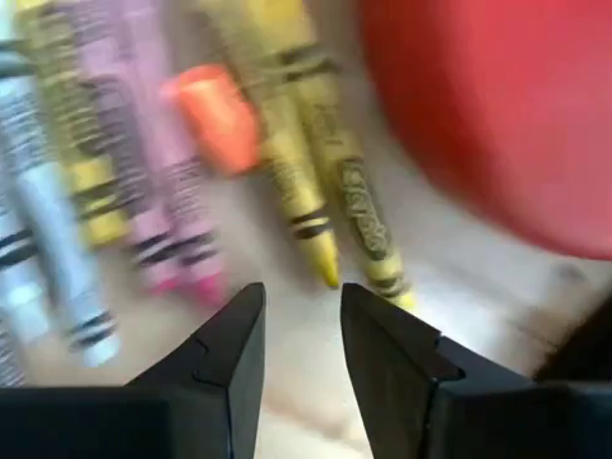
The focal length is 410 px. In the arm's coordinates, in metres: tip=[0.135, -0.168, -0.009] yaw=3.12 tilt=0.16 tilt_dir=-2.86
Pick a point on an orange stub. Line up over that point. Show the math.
Orange stub: at (213, 117)
Where the gripper would land: (303, 289)
Error right in the image ≈ -0.024 m
Error up in the image ≈ 0.046 m
Image right, in the arm's axes = (cos(yaw), sin(yaw)) = (cos(3.12), sin(3.12)) = (-1.000, 0.022)
Image up, in the arm's axes = (-sin(yaw), cos(yaw)) = (-0.022, -1.000)
Move = error right × image right + error up × image up = -0.024 × (-1.000, 0.022) + 0.046 × (-0.022, -1.000) = (0.023, -0.047) m
Target = tip + move = (0.135, -0.168) + (0.023, -0.047) = (0.158, -0.215) m
Distance to move = √(0.023² + (-0.047)²) = 0.052 m
Lined up before the move (within 0.02 m)? 0.052 ≥ 0.02, so no
